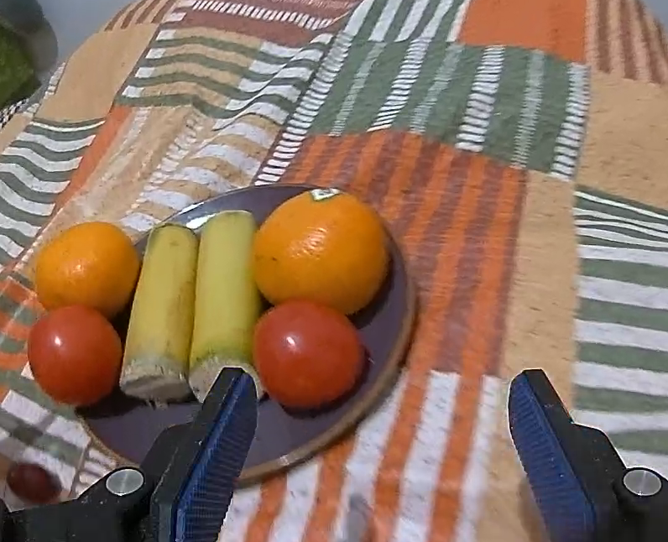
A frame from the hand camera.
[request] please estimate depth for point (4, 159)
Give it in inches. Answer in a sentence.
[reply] Point (4, 159) appears at a camera distance of 16.7 inches.
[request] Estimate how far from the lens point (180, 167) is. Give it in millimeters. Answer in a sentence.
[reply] The camera sees point (180, 167) at a depth of 359 millimeters.
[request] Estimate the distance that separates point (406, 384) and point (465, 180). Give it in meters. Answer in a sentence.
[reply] The actual distance between point (406, 384) and point (465, 180) is close to 0.164 meters.
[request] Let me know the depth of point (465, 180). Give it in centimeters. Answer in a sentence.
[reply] Point (465, 180) has a depth from the camera of 33.4 centimeters.
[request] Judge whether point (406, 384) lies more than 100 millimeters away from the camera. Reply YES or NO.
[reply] YES
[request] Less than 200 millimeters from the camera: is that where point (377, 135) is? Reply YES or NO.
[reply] NO
